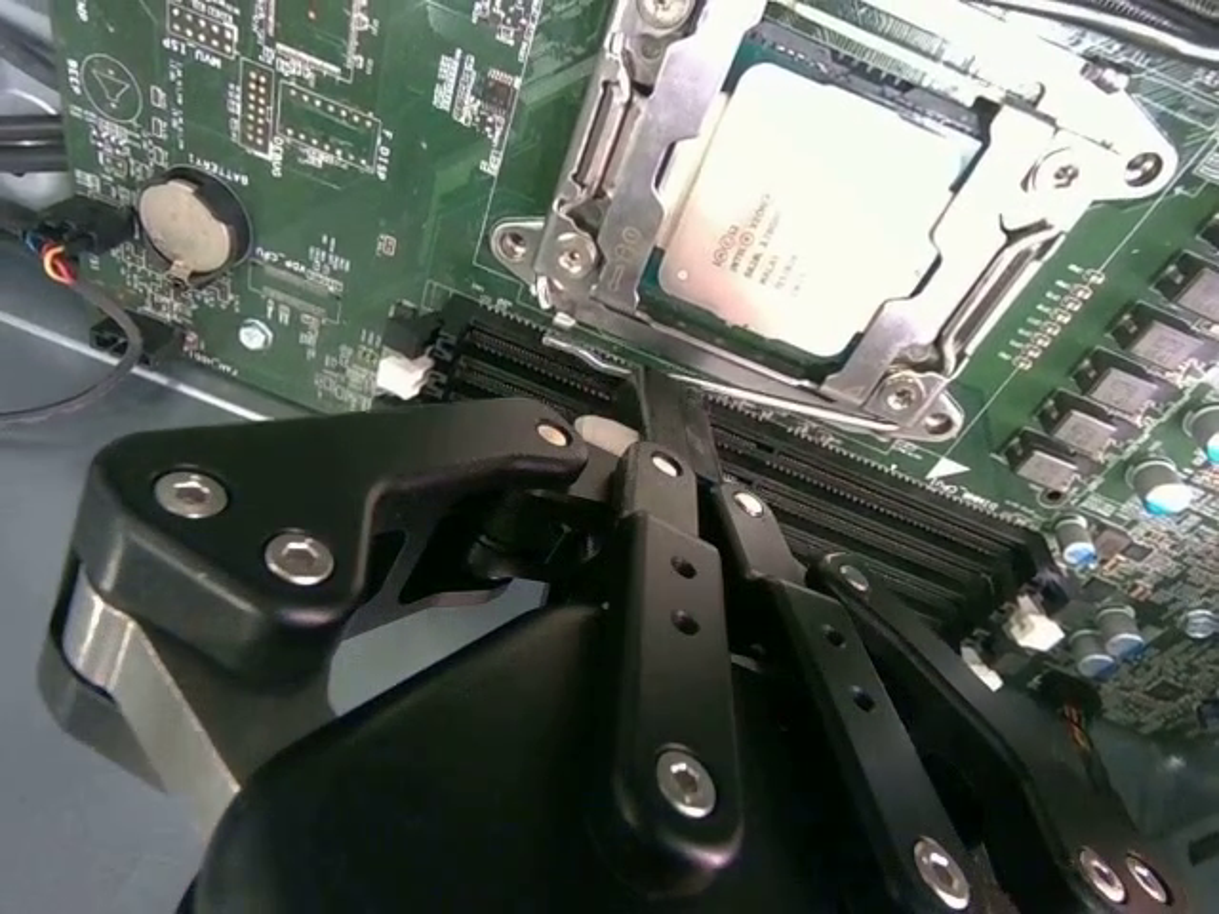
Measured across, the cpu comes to 4 cm.
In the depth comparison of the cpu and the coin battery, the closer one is the cpu.
